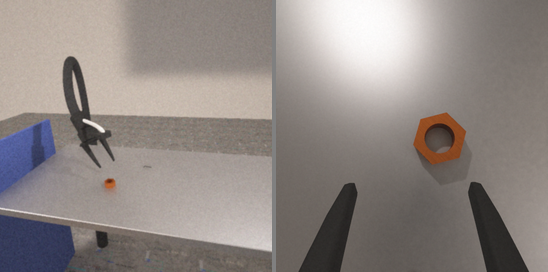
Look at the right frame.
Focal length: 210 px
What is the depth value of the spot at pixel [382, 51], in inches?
8.2 inches
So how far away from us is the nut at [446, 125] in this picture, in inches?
6.8 inches
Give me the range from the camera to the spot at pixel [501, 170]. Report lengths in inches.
7.2 inches
